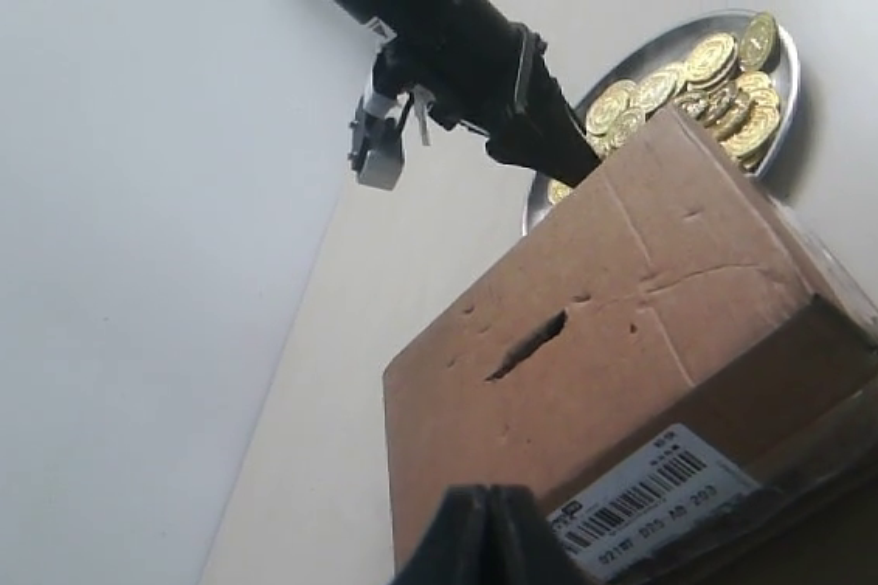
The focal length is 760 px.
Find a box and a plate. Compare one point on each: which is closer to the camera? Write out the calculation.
Box: pixel (664, 363), depth ≈ 25.5 cm
Plate: pixel (670, 45), depth ≈ 51.5 cm
Depths: 25.5 < 51.5
Closer to the camera: box
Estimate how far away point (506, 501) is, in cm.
10.8
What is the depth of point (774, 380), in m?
0.241
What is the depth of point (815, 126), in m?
0.397
